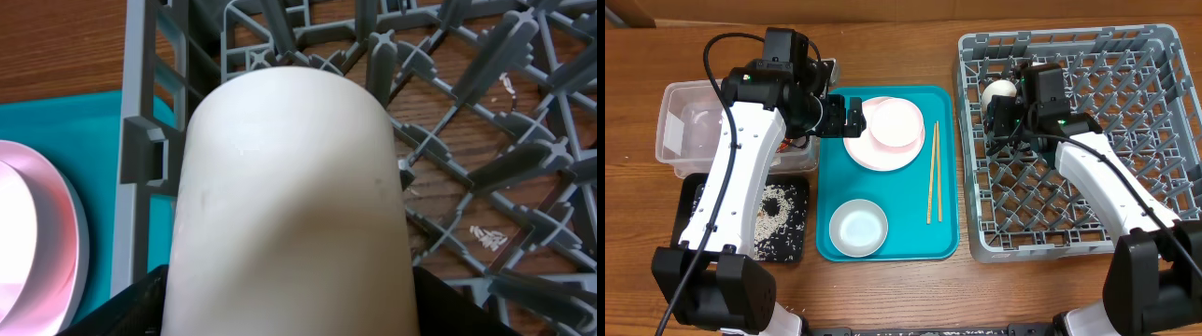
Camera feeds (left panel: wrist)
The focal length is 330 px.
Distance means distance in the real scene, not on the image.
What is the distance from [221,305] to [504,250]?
18.6cm

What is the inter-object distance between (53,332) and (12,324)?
2.9 cm

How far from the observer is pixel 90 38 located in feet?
0.934

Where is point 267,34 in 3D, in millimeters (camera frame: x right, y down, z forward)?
(-22, -96, 235)

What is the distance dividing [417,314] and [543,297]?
78 millimetres

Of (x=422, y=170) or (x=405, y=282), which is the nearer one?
(x=405, y=282)

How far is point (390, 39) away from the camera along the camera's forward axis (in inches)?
5.43

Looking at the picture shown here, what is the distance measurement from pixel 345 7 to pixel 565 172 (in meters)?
0.176

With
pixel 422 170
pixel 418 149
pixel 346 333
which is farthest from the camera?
pixel 422 170

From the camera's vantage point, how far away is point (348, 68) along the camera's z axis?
9.13 inches

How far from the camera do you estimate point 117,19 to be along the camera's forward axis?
0.929 ft

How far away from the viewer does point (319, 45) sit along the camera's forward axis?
0.241 metres

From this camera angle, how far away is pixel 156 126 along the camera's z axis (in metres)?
0.154

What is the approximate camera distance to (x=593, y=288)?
171 millimetres

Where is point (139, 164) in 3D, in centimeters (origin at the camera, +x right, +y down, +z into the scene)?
(-7.1, -0.1, 14.6)

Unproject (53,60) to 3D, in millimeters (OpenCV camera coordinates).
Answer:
(-220, -96, 287)

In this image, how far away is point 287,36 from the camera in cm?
21.1

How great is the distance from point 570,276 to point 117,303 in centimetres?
20.8

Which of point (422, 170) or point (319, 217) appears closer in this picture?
point (319, 217)

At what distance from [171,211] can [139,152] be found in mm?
93

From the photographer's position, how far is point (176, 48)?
0.188 metres

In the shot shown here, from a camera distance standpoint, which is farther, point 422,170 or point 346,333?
point 422,170

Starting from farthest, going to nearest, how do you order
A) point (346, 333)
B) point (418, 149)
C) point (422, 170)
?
point (422, 170) → point (418, 149) → point (346, 333)
